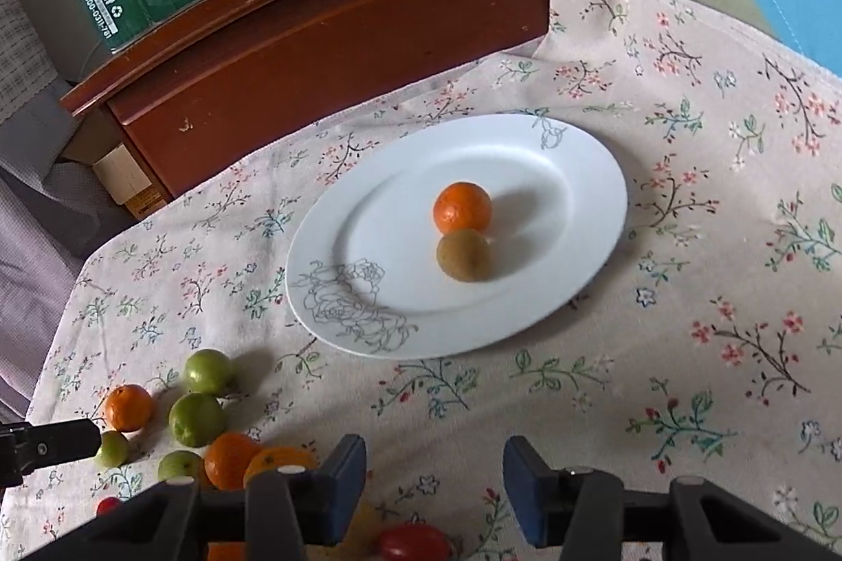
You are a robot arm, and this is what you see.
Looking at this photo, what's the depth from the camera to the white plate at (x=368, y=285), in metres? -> Around 0.288 metres.
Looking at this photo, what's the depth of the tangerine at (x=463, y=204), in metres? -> Around 0.265 metres.
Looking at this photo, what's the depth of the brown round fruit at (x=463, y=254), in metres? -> Around 0.250 metres.
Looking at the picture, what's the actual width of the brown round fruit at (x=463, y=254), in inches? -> Roughly 1.1 inches.
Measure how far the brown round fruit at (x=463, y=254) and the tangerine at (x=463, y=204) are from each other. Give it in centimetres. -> I'd say 3.2 centimetres.
